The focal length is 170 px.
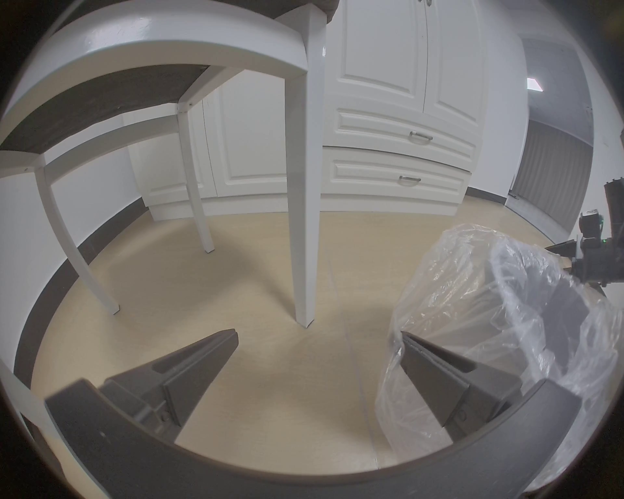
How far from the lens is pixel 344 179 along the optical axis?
2.042 ft

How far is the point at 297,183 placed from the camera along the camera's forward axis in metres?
0.149

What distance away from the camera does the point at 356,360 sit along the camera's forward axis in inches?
9.57

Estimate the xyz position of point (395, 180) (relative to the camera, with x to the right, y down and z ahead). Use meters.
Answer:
(0.348, -0.294, 0.628)

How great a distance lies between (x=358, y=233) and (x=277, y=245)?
279 mm

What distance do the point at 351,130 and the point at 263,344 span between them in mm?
664

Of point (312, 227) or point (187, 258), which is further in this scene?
point (187, 258)

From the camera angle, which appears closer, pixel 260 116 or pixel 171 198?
pixel 260 116

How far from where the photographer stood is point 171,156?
0.475m

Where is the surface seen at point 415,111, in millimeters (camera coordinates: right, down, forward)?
(385, -518, 451)

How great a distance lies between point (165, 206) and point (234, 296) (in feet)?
2.036

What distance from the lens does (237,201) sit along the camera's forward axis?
638mm

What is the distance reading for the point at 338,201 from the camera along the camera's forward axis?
686 millimetres

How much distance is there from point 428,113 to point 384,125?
0.211 metres

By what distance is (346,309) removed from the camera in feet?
1.076

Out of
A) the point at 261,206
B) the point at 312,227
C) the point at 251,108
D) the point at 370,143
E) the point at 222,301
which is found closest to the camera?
the point at 312,227

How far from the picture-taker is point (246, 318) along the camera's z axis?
30.2 cm

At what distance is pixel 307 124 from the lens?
11.5 centimetres

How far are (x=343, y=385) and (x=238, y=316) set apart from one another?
227 mm

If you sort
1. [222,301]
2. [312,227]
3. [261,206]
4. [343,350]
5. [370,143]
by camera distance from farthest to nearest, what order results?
[261,206] → [370,143] → [222,301] → [343,350] → [312,227]

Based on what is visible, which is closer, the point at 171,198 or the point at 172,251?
the point at 172,251

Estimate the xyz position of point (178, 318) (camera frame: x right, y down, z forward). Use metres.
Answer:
(-0.279, 0.143, 0.281)

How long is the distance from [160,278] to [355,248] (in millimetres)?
571
